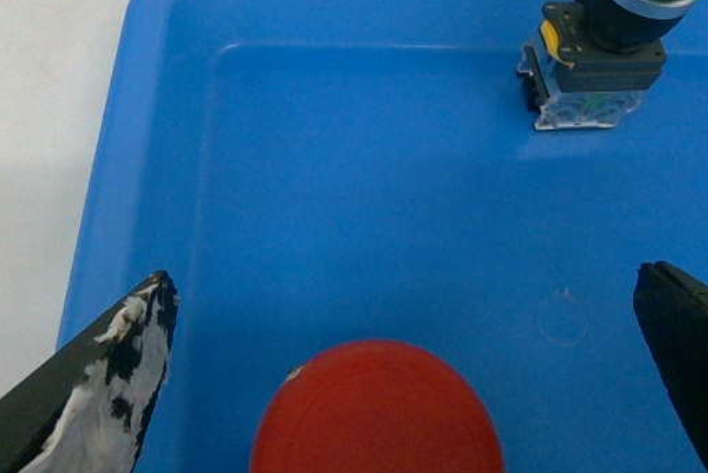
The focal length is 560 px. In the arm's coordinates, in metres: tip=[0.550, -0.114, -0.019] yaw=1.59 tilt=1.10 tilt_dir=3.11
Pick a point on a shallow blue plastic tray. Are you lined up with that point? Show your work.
Shallow blue plastic tray: pixel (324, 162)
Spot straight below the gripper: (372, 361)
Gap right in the picture ≈ -0.014 m
Gap up in the picture ≈ 0.063 m
Picture right, in the arm's axes = (cos(yaw), sin(yaw)) = (cos(1.59), sin(1.59)) = (-0.019, 1.000)
Picture up, in the arm's axes = (-sin(yaw), cos(yaw)) = (-1.000, -0.019)
Move = gap right · picture right + gap up · picture up = -0.014 · (-0.019, 1.000) + 0.063 · (-1.000, -0.019) = (-0.063, -0.015) m
New position = tip + move = (0.550, -0.114) + (-0.063, -0.015) = (0.487, -0.129) m
Distance to move = √((-0.063)² + (-0.015)²) = 0.065 m
Lined up (within 0.02 m)? 0.065 ≥ 0.02, so no
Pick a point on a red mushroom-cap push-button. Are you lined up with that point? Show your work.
Red mushroom-cap push-button: pixel (376, 414)
Spot straight below the gripper: (372, 361)
Gap right in the picture ≈ -0.007 m
Gap up in the picture ≈ -0.023 m
Picture right, in the arm's axes = (cos(yaw), sin(yaw)) = (cos(1.59), sin(1.59)) = (-0.019, 1.000)
Picture up, in the arm's axes = (-sin(yaw), cos(yaw)) = (-1.000, -0.019)
Move = gap right · picture right + gap up · picture up = -0.007 · (-0.019, 1.000) + (-0.023) · (-1.000, -0.019) = (0.023, -0.007) m
New position = tip + move = (0.550, -0.114) + (0.023, -0.007) = (0.573, -0.121) m
Distance to move = √(0.023² + (-0.007)²) = 0.024 m
Lined up (within 0.02 m)? 0.024 ≥ 0.02, so no
